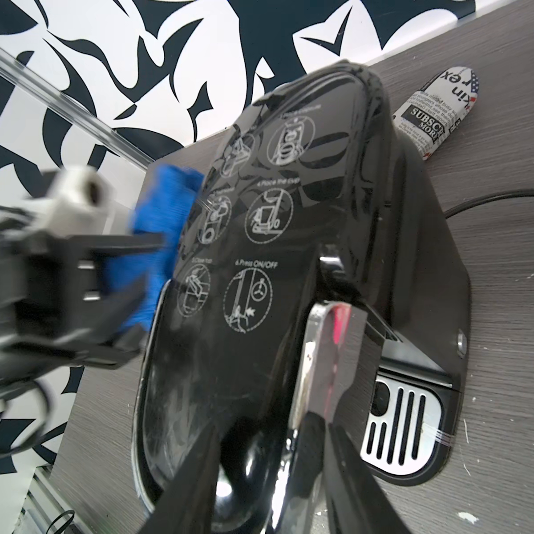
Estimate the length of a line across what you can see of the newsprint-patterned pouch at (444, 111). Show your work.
True size ≈ 5.7 cm
Edge pixels: (420, 88), (458, 125)
Size in pixels = √((458 − 420)² + (125 − 88)²) = 53 px
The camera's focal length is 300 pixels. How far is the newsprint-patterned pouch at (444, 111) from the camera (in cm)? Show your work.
Depth = focal length × true size / size in pixels = 300 × 5.7 / 53 = 32.3 cm
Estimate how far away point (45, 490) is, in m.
0.592
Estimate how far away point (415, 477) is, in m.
0.247
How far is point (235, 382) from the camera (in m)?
0.094
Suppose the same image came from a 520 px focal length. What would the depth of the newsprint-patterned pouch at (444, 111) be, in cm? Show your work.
Depth = focal length × true size / size in pixels = 520 × 5.7 / 53 = 55.9 cm
